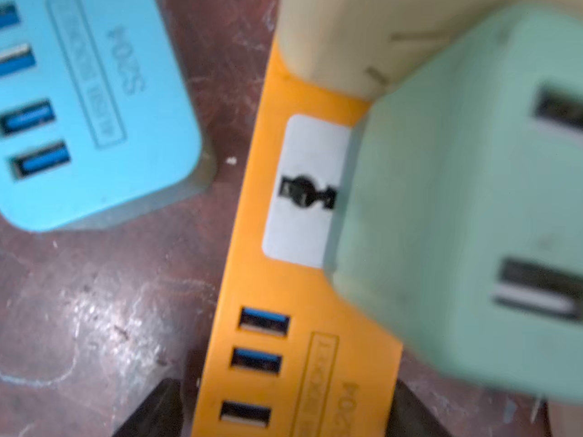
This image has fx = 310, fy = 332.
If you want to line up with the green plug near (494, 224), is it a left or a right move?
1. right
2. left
1
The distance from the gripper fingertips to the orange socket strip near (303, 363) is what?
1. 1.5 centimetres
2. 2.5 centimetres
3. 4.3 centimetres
2
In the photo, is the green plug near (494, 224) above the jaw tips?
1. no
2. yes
2
